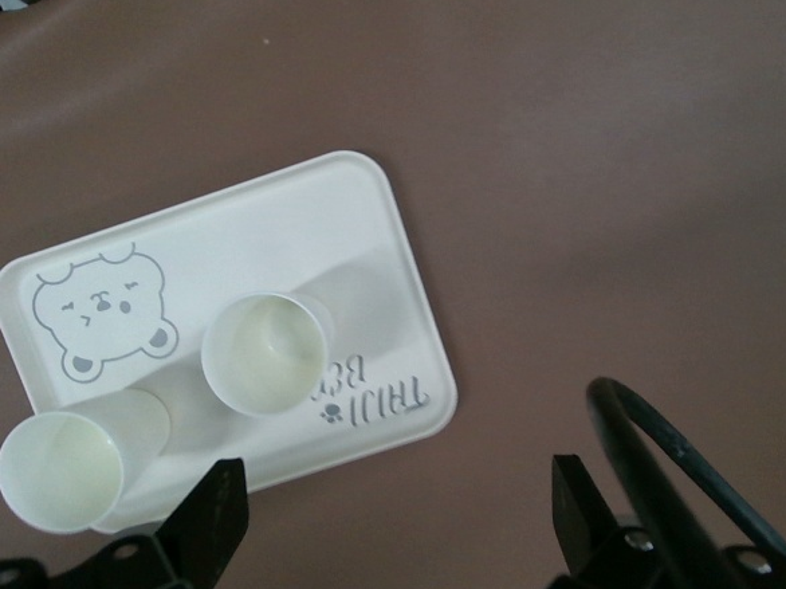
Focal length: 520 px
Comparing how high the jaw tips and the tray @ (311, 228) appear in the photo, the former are lower.
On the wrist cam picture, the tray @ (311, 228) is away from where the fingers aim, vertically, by 67 millimeters up.
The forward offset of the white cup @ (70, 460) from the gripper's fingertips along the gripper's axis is 185 millimeters.
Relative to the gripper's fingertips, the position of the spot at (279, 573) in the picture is lower.
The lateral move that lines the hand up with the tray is 77 millimeters left.
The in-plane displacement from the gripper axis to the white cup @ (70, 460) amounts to 238 millimeters left and 91 millimeters down.
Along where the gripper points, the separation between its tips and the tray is 233 millimeters.
